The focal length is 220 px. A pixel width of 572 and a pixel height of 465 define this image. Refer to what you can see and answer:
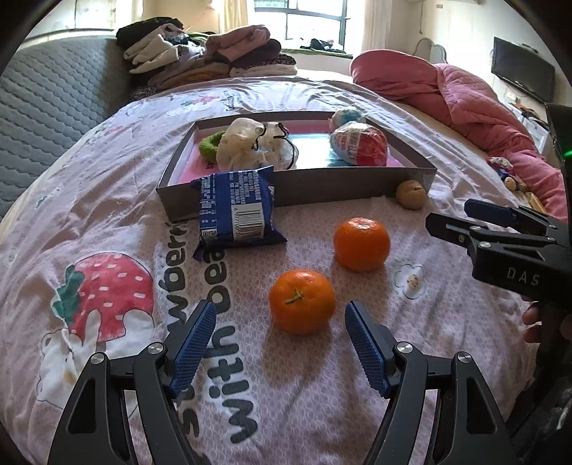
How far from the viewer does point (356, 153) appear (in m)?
0.230

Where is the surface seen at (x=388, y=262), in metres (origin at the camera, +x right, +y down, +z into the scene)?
(0.081, 0.013, 0.155)

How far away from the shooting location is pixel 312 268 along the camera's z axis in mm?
153

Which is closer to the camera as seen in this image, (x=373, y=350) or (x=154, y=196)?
(x=373, y=350)

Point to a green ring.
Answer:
(209, 145)

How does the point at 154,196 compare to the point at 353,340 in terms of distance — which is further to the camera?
the point at 154,196

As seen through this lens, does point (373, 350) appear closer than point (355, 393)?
Yes

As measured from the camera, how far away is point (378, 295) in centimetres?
13.9

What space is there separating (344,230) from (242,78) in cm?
88.9

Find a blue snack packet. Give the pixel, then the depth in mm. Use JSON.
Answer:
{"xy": [238, 213], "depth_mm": 150}

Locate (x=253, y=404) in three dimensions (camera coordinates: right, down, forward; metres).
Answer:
(-0.016, 0.084, 0.095)

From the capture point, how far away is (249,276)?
0.148 m

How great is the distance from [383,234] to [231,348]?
4.85 inches

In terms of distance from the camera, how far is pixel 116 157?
29.6 cm

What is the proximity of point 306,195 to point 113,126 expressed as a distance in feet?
2.162

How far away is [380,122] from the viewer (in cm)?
39.8

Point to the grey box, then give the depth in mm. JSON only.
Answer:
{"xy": [322, 186], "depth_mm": 195}

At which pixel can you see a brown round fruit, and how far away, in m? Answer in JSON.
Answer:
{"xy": [411, 194], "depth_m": 0.190}

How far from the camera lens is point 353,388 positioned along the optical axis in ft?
0.323

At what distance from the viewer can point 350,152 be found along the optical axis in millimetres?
234

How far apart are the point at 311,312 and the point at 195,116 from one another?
48.8 cm
